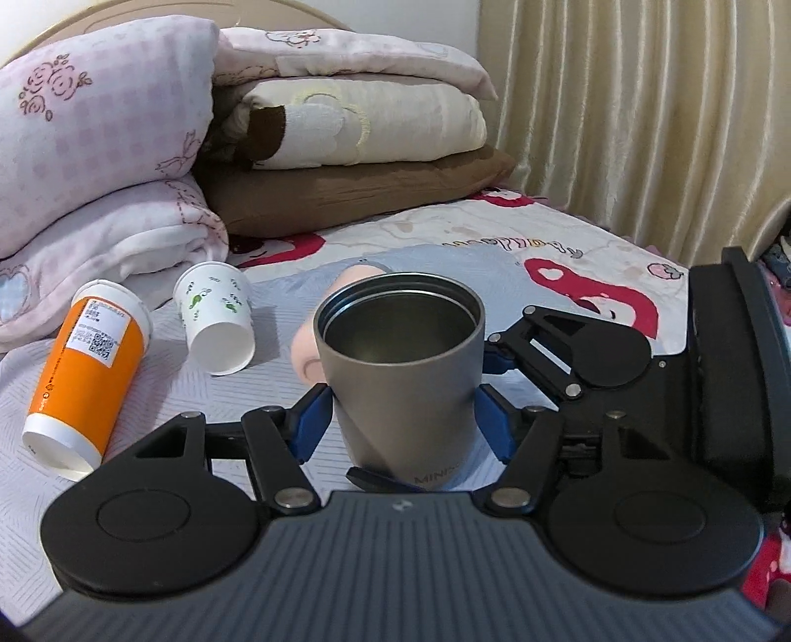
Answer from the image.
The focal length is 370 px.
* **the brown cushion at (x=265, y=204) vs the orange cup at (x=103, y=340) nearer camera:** orange cup
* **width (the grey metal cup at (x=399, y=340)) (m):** 0.06
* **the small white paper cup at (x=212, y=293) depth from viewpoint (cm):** 27
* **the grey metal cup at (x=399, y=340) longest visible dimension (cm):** 10
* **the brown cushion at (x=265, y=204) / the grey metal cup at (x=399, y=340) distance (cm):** 41
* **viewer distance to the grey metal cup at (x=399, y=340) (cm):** 18
